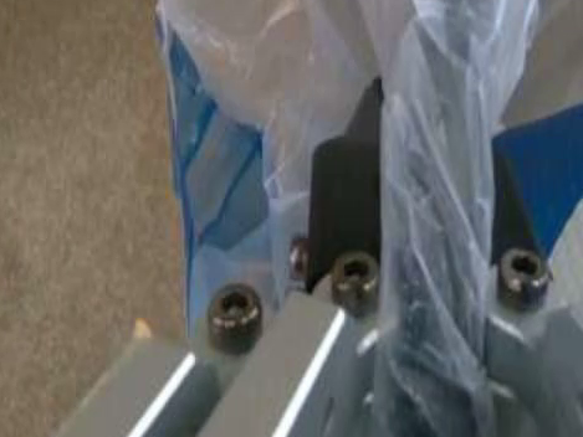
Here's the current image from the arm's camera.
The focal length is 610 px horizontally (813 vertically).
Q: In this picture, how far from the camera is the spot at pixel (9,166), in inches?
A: The spot at pixel (9,166) sits about 21.8 in away.
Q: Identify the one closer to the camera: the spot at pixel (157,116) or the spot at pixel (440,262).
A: The spot at pixel (440,262) sits closer.
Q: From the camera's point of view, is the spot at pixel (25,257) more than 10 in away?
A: yes
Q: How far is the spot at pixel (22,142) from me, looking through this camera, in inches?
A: That's 22.1 in.
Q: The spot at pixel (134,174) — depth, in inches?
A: Looks like 22.1 in.
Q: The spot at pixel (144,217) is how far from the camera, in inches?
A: Somewhere near 21.6 in.
